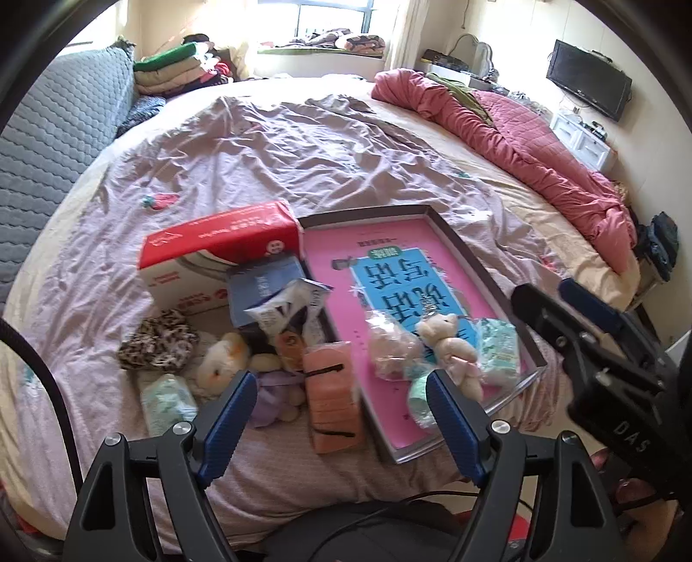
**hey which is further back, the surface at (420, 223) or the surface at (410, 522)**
the surface at (420, 223)

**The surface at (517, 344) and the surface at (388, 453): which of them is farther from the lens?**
The surface at (517, 344) lies farther out.

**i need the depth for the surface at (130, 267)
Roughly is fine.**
Estimated at 291 millimetres.

